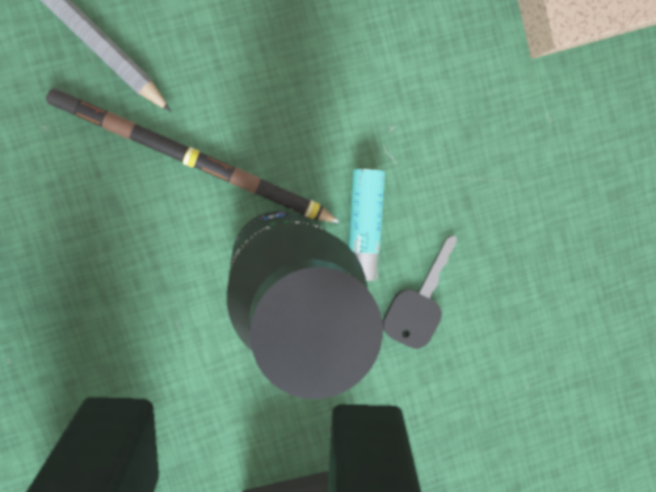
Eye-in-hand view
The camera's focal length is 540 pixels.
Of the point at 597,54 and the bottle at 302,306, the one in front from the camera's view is the bottle at 302,306.
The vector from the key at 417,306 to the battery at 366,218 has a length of 52 millimeters.
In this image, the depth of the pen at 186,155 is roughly 233 millimeters.
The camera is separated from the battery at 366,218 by 241 millimeters.
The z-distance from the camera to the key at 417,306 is 261 millimeters.
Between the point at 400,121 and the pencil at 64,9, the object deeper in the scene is the point at 400,121.
